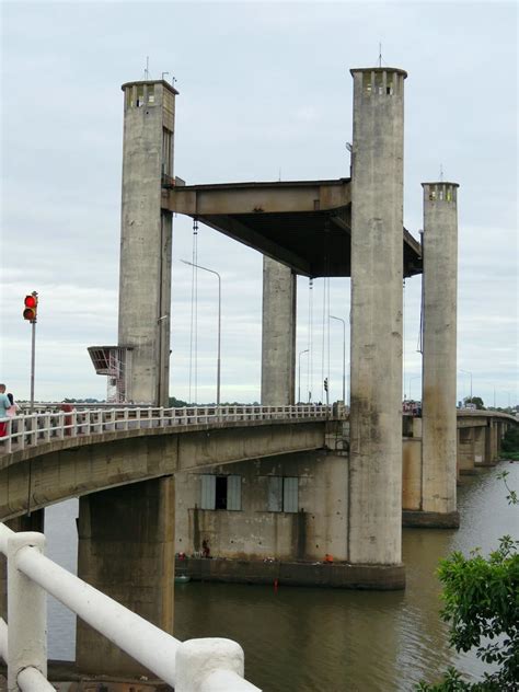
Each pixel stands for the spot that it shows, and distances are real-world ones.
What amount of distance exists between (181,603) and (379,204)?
22102mm

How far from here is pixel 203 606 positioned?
146ft

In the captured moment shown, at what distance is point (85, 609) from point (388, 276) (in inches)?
1825

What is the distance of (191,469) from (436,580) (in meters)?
19.2

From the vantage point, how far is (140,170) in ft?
164

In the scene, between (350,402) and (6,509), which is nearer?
(6,509)

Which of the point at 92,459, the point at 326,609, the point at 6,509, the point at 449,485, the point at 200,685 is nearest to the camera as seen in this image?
the point at 200,685

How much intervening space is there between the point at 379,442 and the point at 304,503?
5214 millimetres

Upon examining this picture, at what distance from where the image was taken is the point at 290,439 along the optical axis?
162ft

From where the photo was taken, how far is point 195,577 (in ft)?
166

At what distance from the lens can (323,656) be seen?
35.5m

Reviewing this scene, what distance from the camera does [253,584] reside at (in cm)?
4997

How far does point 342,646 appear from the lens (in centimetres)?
3728

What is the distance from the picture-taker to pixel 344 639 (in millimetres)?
38406

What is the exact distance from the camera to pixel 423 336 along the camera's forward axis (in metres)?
75.1

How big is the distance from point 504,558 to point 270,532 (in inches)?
1301

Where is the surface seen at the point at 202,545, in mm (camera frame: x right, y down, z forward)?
(-3108, 10804, 52250)

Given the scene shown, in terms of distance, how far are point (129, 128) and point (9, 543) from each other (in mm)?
47263

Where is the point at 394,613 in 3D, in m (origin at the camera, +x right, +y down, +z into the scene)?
(5.98, 11.84, 42.75)

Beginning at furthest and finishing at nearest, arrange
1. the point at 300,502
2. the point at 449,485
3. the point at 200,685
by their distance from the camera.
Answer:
the point at 449,485 → the point at 300,502 → the point at 200,685

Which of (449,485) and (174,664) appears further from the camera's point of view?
(449,485)

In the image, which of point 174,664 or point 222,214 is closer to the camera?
point 174,664

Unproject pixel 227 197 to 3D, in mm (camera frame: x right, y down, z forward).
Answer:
(-1713, -7868, 51250)
